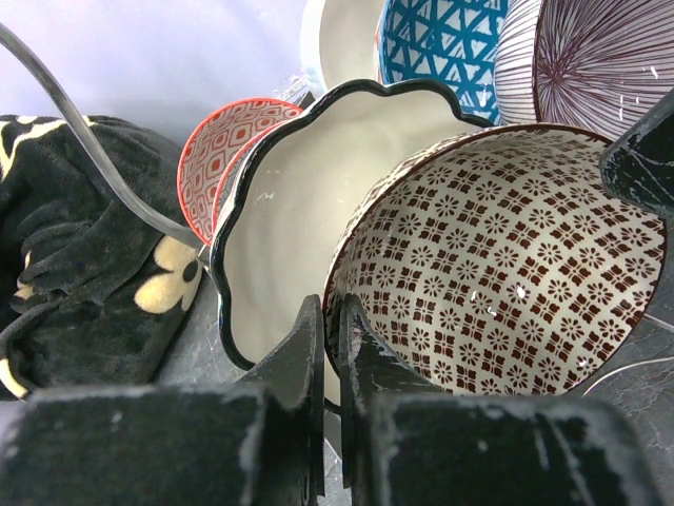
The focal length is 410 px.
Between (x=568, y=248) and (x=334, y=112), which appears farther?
(x=568, y=248)

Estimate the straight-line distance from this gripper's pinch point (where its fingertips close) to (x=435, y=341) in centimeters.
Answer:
5.3

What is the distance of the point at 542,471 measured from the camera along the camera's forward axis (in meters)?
0.030

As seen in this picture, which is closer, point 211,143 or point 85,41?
point 211,143

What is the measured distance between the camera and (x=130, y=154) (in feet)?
1.346

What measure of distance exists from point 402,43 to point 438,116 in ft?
0.350

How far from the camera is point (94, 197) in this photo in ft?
1.295

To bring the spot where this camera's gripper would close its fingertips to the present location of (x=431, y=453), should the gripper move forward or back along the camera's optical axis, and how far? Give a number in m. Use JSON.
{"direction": "back", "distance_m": 0.116}

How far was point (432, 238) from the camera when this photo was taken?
6.78 inches

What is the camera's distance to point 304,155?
0.144 m

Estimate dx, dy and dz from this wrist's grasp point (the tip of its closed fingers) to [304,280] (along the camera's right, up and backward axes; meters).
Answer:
(-0.013, 0.008, -0.016)

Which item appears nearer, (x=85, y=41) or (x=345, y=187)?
(x=345, y=187)

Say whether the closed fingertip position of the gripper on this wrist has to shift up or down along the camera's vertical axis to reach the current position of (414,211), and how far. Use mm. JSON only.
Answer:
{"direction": "up", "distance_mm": 35}

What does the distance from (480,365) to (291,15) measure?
0.438 metres

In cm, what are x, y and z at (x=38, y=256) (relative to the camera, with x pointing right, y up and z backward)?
(-30.0, -0.4, -40.0)

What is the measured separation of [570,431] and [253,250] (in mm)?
123

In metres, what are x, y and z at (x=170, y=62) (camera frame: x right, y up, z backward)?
(-0.208, 0.228, -0.490)

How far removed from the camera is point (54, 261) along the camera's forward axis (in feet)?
1.247

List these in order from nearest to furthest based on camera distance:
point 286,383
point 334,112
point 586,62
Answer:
point 286,383, point 334,112, point 586,62

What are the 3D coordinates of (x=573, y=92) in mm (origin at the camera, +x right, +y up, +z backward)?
(111, 77, -197)

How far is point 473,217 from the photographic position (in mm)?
168

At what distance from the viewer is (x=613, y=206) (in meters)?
0.137

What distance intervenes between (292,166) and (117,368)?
35.5 centimetres

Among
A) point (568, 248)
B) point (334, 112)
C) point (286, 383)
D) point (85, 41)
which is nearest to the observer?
point (286, 383)

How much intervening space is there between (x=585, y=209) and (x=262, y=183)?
0.374ft

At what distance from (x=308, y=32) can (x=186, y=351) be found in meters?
0.334

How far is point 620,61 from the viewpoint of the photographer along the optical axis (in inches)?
7.55
